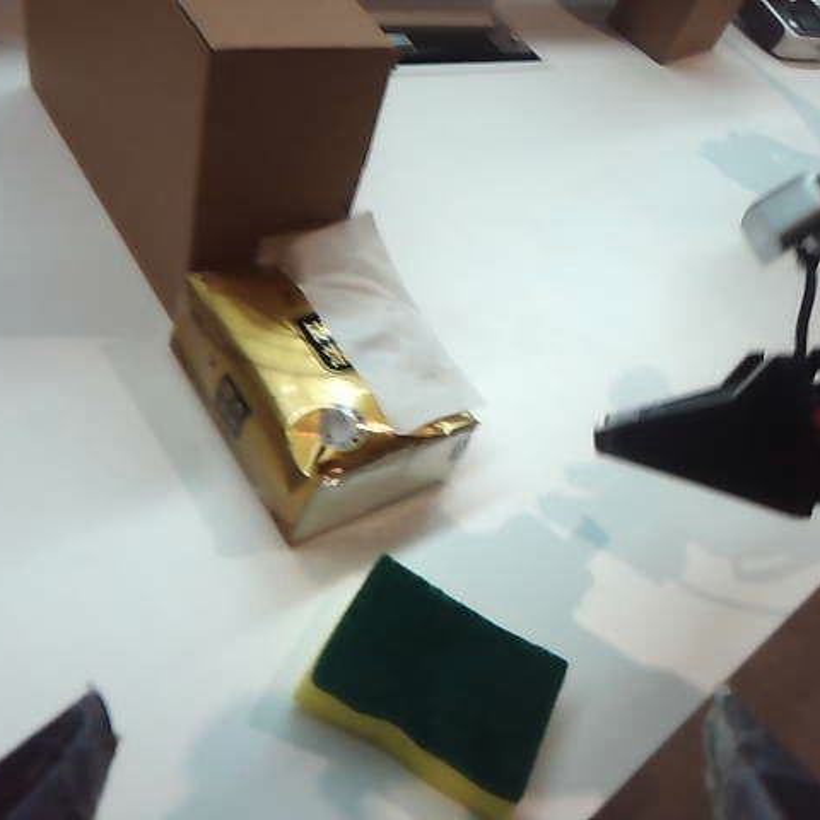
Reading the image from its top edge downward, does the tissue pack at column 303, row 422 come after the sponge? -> no
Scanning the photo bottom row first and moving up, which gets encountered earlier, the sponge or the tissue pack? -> the sponge
